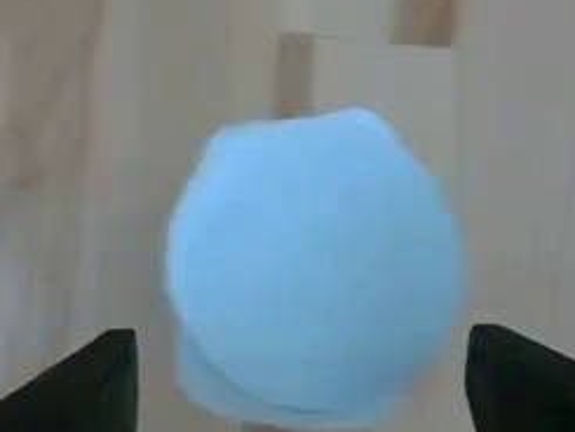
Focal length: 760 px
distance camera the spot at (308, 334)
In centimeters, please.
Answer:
10.3 centimeters
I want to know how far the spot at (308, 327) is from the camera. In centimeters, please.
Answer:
10.3 centimeters
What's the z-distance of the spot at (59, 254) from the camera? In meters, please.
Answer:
0.182 meters
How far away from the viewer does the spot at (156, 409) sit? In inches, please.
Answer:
7.1 inches
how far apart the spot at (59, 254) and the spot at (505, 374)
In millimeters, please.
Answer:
121 millimeters
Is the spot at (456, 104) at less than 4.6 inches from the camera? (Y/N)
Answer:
N
